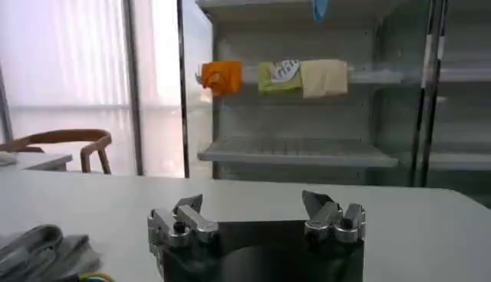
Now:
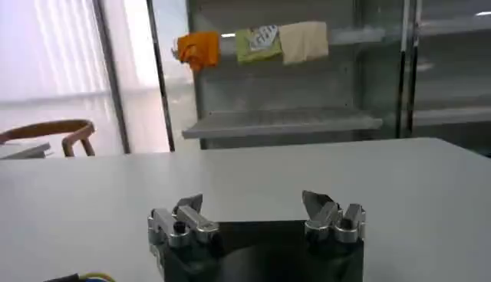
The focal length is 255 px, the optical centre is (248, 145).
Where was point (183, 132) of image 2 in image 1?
[198, 154]
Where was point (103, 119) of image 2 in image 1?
[121, 132]
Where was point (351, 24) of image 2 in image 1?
[370, 66]
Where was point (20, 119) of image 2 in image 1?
[41, 125]
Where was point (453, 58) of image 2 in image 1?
[470, 104]
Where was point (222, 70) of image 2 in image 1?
[240, 96]
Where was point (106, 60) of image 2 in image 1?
[130, 77]
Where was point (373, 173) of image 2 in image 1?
[393, 224]
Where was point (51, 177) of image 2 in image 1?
[75, 193]
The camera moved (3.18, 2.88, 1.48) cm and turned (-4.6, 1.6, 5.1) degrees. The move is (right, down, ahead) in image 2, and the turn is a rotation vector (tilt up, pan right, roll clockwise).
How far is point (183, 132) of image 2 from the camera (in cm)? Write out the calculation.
In image 1: (198, 154)
Lens distortion: small
Corrected for the turn = (198, 154) rotated by (4.6, -1.6, -5.1) degrees = (191, 138)
Shift in x = 191 − 183 = 8 px, too small to triangulate
Estimated depth ≈ 119.0 cm
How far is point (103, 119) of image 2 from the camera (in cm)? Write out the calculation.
In image 1: (121, 132)
Lens distortion: small
Corrected for the turn = (121, 132) rotated by (4.6, -1.6, -5.1) degrees = (110, 123)
Shift in x = 110 − 103 = 7 px, too small to triangulate
Estimated depth ≈ 193.1 cm
